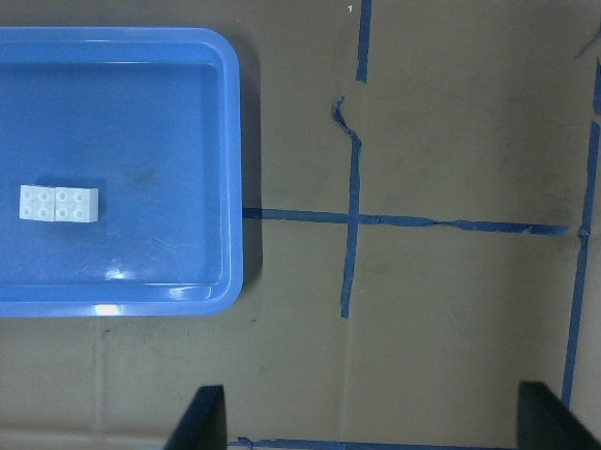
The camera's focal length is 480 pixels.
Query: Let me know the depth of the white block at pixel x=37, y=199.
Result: 45.3 cm.
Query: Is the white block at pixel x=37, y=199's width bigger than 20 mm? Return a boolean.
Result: True
